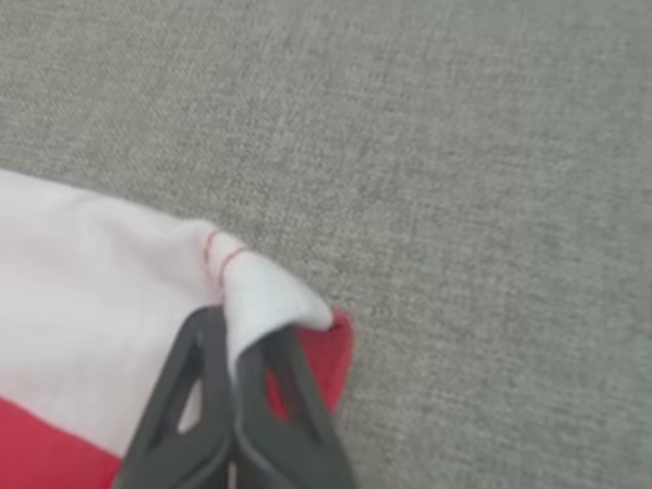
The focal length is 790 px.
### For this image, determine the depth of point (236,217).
Approximately 0.129 metres.

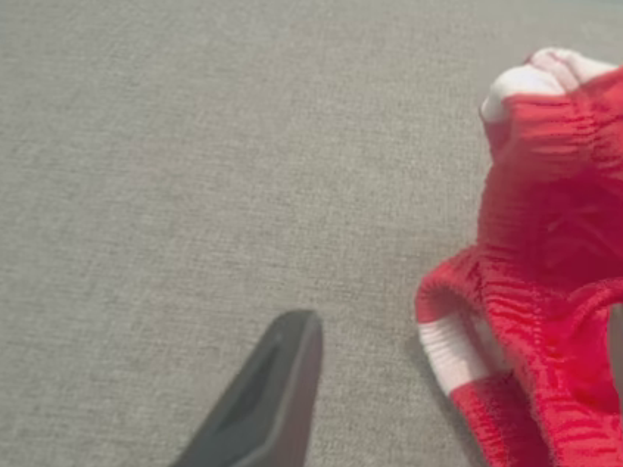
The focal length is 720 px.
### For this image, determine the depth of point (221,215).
Approximately 0.236 metres.

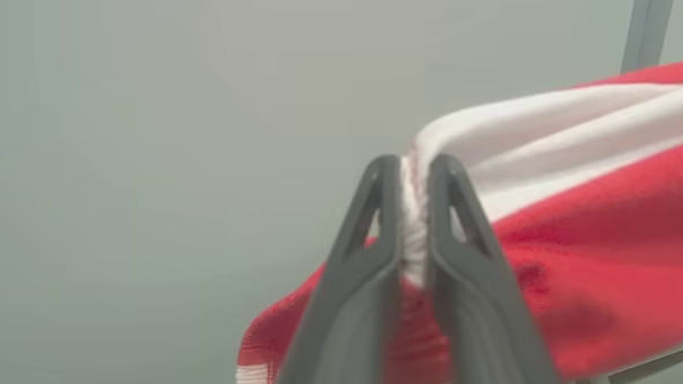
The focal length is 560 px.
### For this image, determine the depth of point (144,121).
Approximately 0.422 metres.

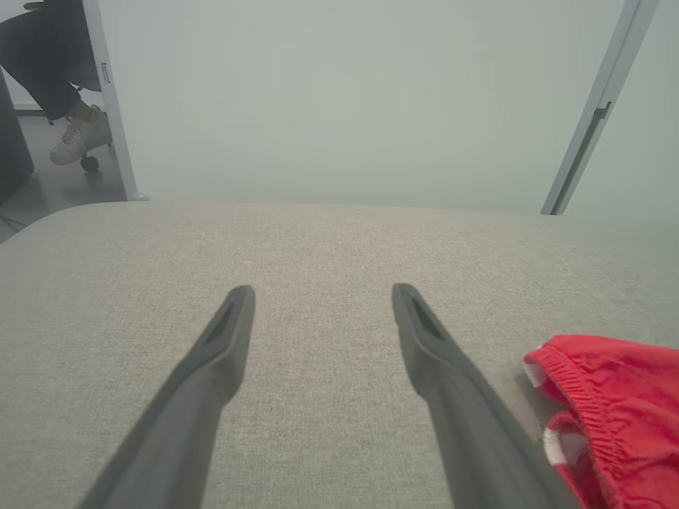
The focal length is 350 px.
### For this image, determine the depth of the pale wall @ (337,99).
Approximately 0.716 metres.

